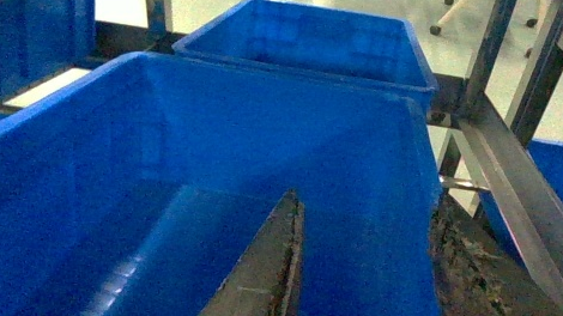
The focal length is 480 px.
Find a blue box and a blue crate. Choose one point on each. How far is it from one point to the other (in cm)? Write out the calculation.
Blue box: pixel (36, 28), depth ≈ 80.7 cm
Blue crate: pixel (364, 50), depth ≈ 96.9 cm
Offset in the image plane ≈ 57.2 cm
Depth offset = 96.9 - 80.7 = 16.2 cm
Total distance = sqrt(offset in the image plane^2 + depth offset^2) = sqrt(57.2^2 + 16.2^2) = 59.4 cm
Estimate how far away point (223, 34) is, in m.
0.767
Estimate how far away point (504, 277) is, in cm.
7.3
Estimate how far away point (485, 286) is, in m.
0.073
